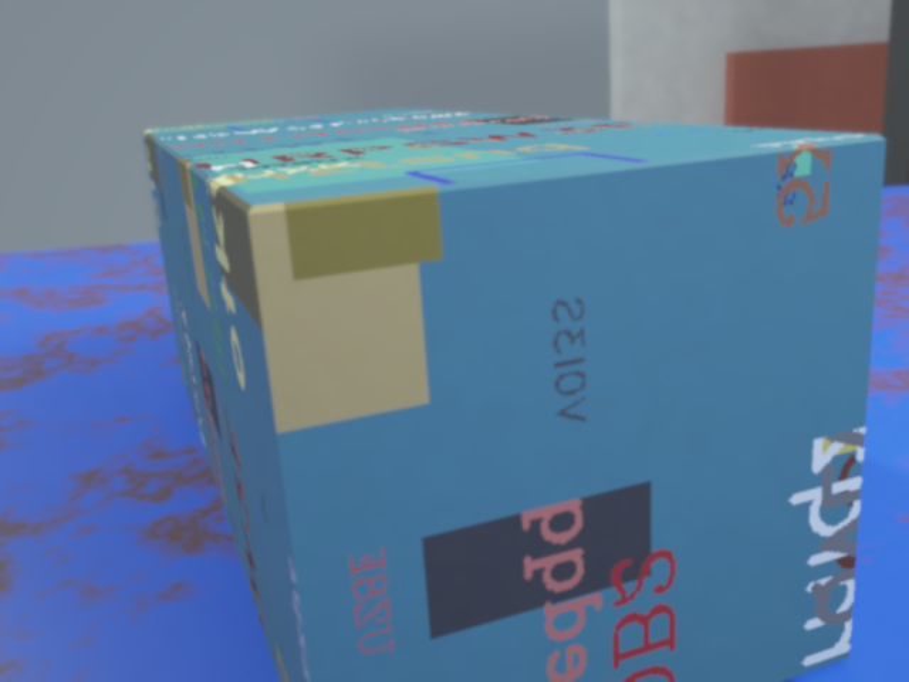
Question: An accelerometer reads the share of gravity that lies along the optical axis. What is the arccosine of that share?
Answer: around 73 degrees

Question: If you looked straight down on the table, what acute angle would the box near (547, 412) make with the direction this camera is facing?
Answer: around 20 degrees

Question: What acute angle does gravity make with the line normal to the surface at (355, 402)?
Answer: around 90 degrees

